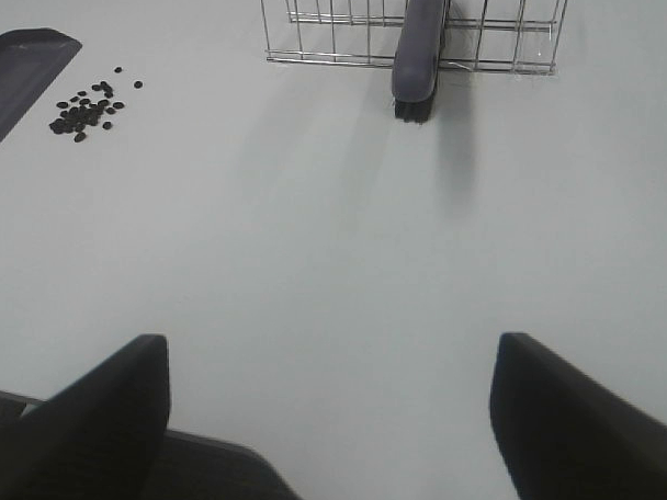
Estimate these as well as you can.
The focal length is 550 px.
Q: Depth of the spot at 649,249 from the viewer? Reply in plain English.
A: The spot at 649,249 appears at a camera distance of 41.0cm.
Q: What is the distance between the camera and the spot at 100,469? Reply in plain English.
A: The camera is separated from the spot at 100,469 by 8.8cm.
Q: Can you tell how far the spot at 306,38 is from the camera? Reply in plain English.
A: Looking through the camera, the spot at 306,38 is about 61.7cm away.
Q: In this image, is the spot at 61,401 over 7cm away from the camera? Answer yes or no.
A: Yes
